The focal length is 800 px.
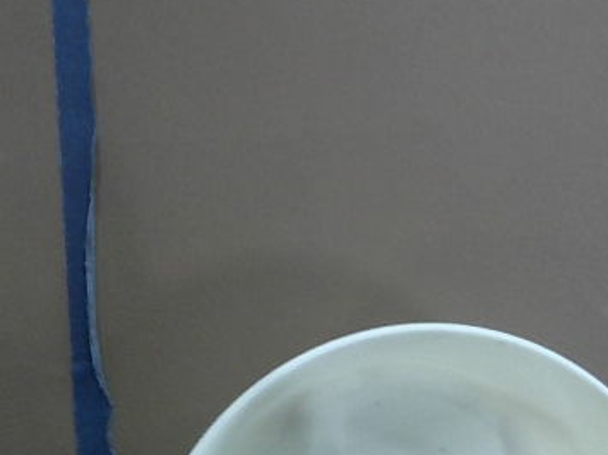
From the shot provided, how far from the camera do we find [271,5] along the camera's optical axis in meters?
0.22

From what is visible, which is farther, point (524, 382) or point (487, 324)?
point (487, 324)

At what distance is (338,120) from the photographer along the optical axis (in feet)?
0.72

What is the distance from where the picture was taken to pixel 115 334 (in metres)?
0.21

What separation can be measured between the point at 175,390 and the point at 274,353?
28mm

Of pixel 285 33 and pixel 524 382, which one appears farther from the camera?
pixel 285 33

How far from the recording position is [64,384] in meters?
0.20

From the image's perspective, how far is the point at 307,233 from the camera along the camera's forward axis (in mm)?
216

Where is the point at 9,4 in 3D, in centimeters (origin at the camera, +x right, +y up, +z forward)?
(-7.9, 6.0, 21.5)

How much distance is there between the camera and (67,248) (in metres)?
0.21

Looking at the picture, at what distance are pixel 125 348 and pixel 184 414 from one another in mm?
23

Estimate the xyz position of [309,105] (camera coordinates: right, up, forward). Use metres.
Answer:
(0.001, 0.034, 0.220)

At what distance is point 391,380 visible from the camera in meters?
0.20

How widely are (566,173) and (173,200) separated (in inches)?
4.33

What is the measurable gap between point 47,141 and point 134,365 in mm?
64

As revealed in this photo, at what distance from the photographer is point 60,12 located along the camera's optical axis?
21.6cm

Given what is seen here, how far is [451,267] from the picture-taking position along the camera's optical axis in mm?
219

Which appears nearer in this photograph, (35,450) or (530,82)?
(35,450)

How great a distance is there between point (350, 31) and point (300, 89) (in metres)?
0.02

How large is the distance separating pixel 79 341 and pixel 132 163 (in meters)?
0.05

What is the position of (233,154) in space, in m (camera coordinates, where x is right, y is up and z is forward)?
(-0.019, 0.020, 0.216)
